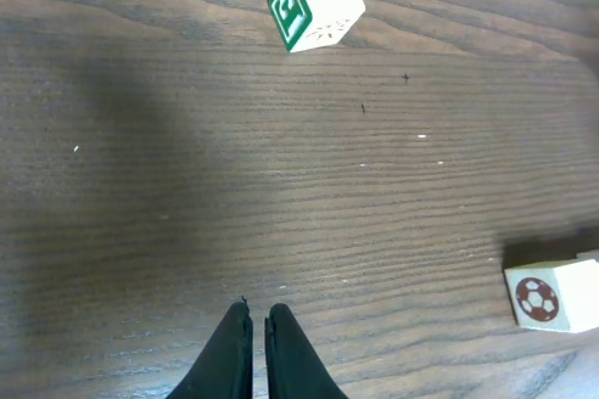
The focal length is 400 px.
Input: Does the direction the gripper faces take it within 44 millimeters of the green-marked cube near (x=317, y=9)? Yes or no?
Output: No.
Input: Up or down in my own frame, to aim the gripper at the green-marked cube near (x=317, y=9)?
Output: up
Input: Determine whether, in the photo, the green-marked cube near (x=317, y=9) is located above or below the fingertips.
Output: Above.
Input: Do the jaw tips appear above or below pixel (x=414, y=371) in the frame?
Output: Above.
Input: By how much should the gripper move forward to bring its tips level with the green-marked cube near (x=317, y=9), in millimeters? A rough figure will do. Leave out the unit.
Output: 122
